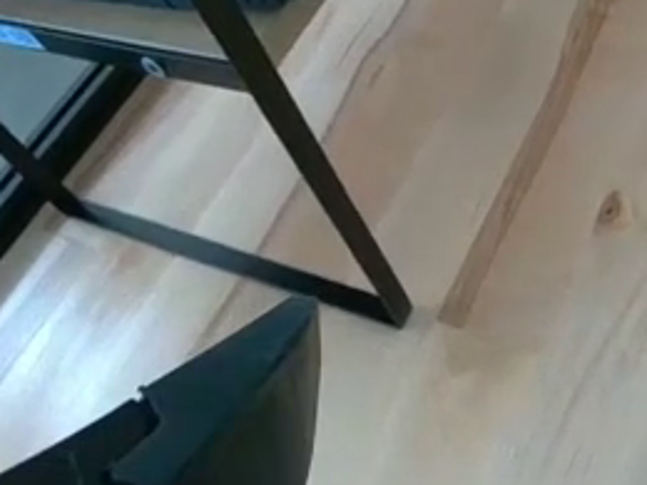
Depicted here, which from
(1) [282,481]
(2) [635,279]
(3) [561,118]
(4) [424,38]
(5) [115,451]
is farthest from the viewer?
(4) [424,38]

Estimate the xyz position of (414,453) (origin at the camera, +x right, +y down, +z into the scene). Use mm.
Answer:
(33, 73, 283)

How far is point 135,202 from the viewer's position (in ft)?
1.323

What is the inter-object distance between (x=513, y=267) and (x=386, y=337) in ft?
0.183

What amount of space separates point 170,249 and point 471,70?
0.162 metres

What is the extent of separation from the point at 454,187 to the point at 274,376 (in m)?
0.265

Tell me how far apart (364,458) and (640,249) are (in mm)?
127

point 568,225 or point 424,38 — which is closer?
point 568,225

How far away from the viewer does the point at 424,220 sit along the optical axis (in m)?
0.336

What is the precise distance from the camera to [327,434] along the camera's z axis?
299mm

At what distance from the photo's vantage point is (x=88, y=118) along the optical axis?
0.436 m

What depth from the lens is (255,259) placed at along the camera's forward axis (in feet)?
1.166

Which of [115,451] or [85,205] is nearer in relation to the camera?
[115,451]

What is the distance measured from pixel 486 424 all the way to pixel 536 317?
0.145ft

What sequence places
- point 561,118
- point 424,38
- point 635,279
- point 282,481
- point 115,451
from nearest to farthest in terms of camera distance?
1. point 115,451
2. point 282,481
3. point 635,279
4. point 561,118
5. point 424,38

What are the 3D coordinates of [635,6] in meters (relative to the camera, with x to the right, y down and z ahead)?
(0.148, -0.112, 0.360)

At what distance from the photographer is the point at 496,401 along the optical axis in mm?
282

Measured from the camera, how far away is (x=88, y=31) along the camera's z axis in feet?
0.752

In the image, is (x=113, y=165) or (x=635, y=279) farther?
(x=113, y=165)

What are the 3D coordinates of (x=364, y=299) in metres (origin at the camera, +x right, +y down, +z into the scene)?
(0.018, 0.022, 0.324)

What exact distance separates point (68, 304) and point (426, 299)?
168 millimetres

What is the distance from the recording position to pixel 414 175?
35.2cm

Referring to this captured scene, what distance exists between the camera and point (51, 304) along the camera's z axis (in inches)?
15.20
